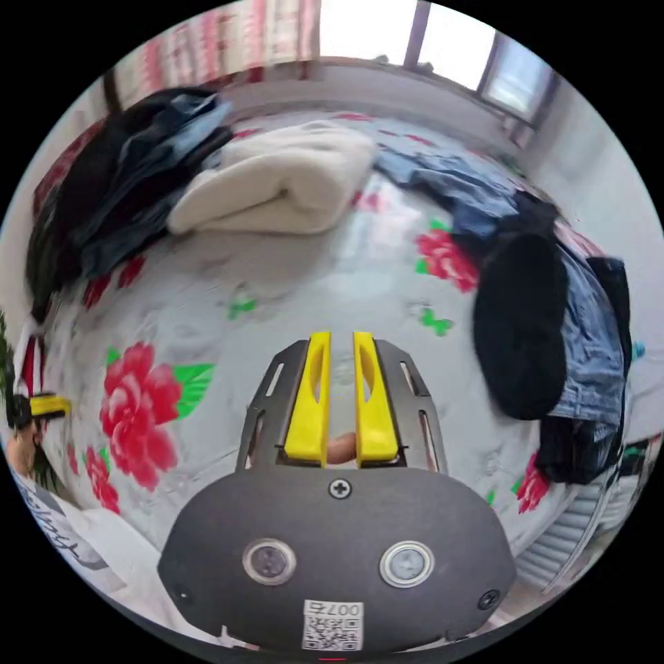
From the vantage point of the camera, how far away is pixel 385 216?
0.297 meters

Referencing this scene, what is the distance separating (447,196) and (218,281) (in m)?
0.475

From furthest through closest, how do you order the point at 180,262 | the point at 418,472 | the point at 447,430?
the point at 180,262
the point at 447,430
the point at 418,472

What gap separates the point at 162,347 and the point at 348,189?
0.333m

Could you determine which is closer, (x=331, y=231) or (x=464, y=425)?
(x=464, y=425)

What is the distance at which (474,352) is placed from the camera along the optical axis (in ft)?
0.740

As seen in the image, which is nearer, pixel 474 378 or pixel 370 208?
pixel 474 378

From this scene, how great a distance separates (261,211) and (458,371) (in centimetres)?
34.1

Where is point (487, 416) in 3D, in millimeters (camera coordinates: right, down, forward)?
(206, 105, 198)

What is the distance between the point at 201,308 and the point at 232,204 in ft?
0.490

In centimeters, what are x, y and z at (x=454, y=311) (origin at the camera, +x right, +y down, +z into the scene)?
(17.2, -3.8, 24.3)

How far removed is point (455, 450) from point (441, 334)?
148 mm

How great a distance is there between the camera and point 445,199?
32.2cm

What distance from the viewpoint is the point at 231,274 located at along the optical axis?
0.241 m

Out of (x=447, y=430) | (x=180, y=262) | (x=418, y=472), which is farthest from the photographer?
(x=180, y=262)

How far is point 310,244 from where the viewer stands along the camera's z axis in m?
0.263

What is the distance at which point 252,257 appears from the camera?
252mm

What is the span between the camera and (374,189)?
32.5 cm

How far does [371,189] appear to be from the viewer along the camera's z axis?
0.326 meters

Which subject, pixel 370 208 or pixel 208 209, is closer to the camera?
pixel 208 209

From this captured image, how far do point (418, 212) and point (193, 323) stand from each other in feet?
1.401

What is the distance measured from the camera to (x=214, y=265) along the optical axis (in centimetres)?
24.6

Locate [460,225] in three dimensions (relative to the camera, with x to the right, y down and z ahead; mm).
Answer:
(230, -203, 269)
